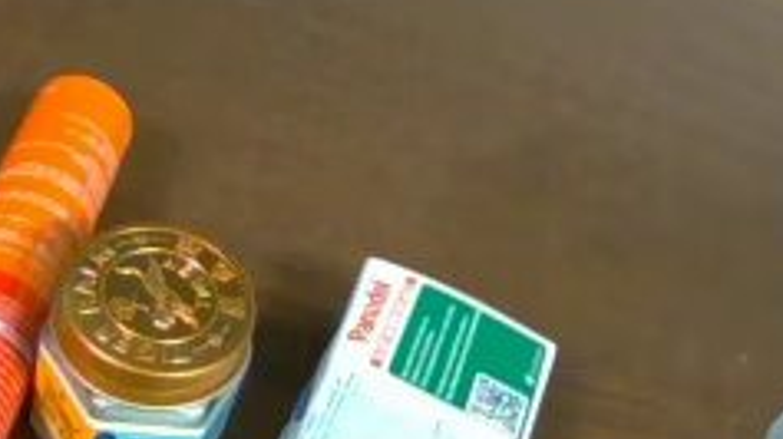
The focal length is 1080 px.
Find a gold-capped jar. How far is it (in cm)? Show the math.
Location: (147, 348)
Opposite edges: (44, 331), (235, 394)
Apparent size = sqrt((235 - 44)**2 + (394 - 331)**2) = 201 px
True size ~ 4.0 cm
Distance = focal length * true size / apparent size = 1080 * 4.0 / 201 = 21.5 cm
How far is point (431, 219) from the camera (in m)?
0.321
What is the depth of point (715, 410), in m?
0.298
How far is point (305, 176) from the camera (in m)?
0.320
